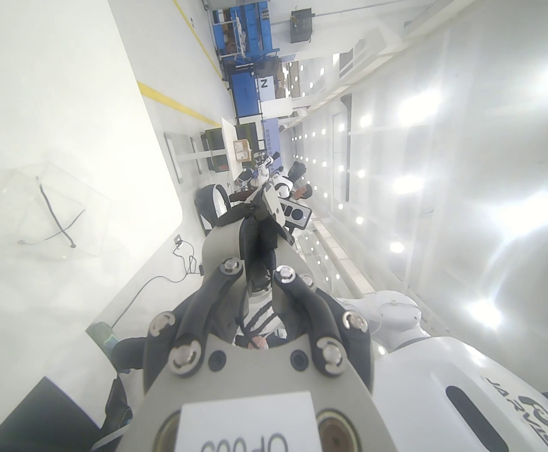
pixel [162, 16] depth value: 2.14 m
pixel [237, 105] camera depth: 5.44 m
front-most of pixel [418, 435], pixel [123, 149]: pixel [418, 435]
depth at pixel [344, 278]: 5.51 m
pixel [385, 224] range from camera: 4.63 m
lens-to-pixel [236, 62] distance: 4.85 m
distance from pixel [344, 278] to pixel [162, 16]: 6.20 m
